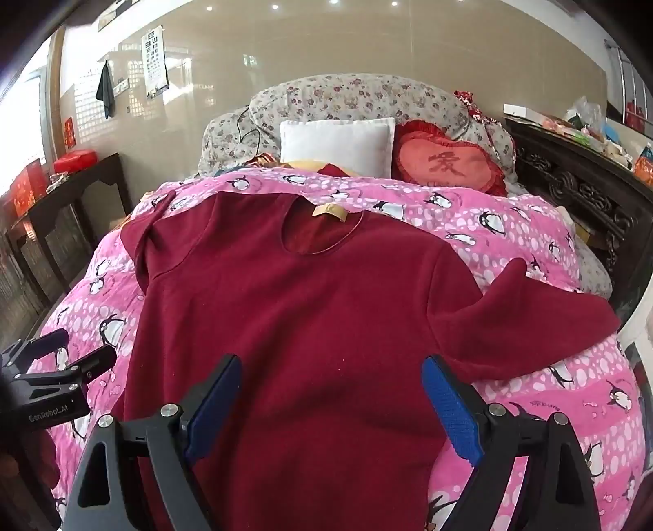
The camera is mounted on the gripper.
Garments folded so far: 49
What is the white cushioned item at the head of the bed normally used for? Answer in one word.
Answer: Resting
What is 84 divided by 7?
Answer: It's 12
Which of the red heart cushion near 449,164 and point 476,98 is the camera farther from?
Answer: That's point 476,98.
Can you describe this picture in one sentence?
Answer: A dark red long-sleeved top is spread out on a bed with pink penguin-patterned bedding, with black robot grippers reaching in from the near edge.
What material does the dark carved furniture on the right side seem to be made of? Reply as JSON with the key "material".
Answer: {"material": "wood"}
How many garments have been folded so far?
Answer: 49 garments
